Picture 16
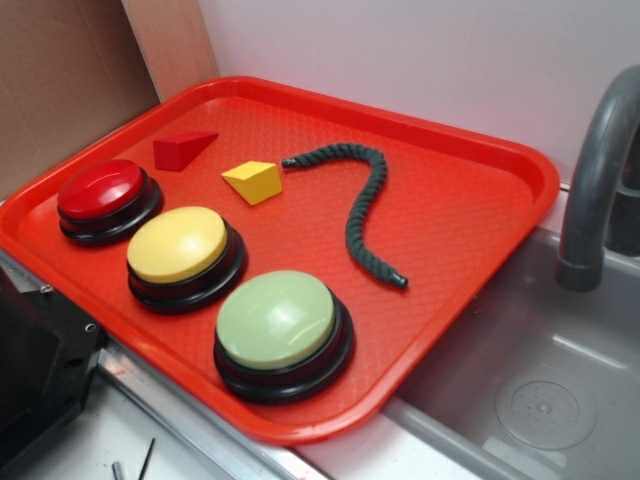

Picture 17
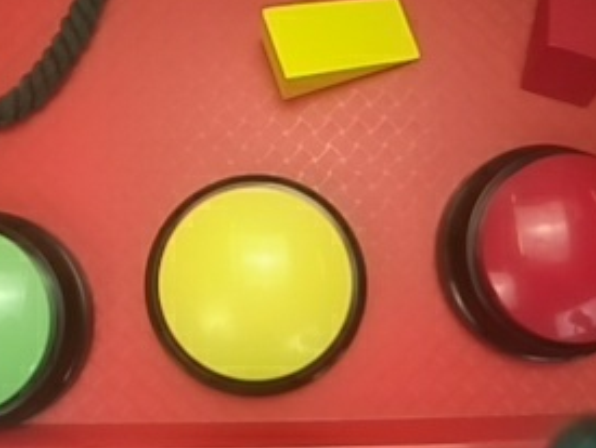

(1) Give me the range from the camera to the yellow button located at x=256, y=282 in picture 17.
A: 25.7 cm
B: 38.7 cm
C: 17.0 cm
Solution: A
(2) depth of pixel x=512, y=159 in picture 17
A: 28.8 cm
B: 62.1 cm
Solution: A
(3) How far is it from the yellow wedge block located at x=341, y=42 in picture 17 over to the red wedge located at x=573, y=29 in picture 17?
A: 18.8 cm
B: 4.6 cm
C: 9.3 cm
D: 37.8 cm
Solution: C
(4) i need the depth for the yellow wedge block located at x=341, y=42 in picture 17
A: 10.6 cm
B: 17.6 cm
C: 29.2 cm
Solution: C
